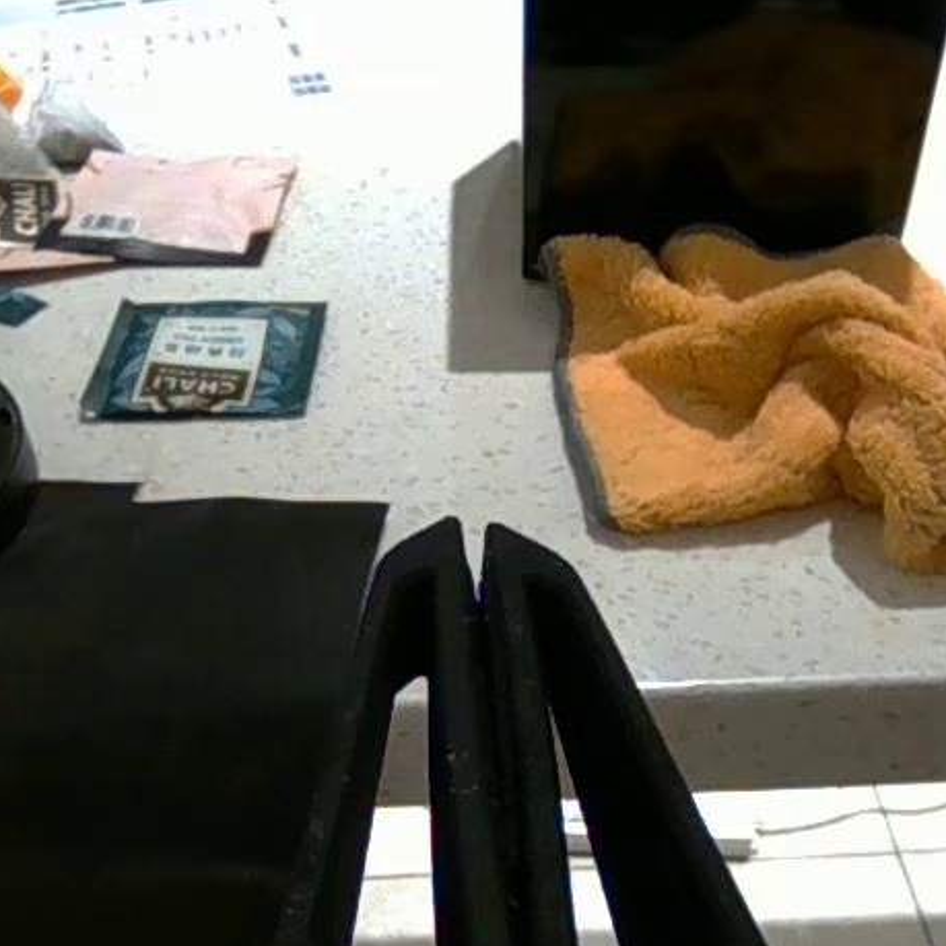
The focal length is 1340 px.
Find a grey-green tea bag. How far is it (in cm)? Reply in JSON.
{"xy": [205, 359], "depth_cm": 44.8}
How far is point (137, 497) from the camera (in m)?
0.393
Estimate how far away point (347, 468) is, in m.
0.400
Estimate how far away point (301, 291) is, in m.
0.489
